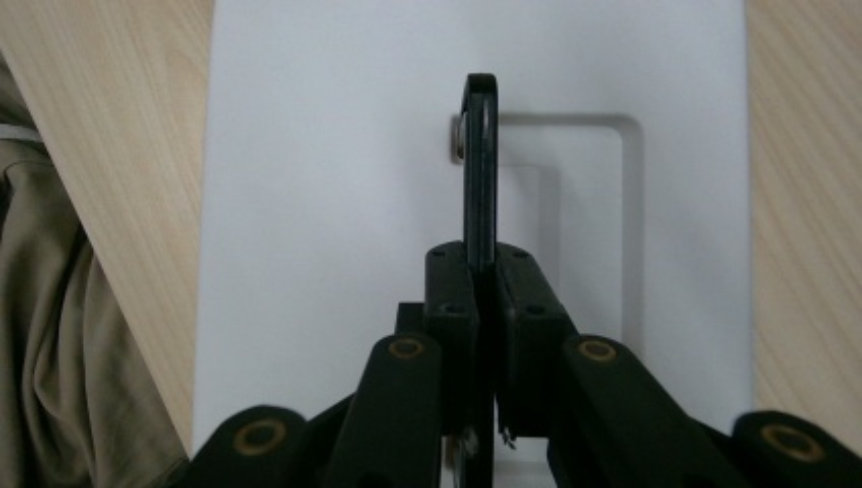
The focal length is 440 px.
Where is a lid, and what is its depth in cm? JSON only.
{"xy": [336, 204], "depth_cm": 18.6}
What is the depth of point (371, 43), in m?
0.189
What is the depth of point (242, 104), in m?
0.191
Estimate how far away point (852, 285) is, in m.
0.172
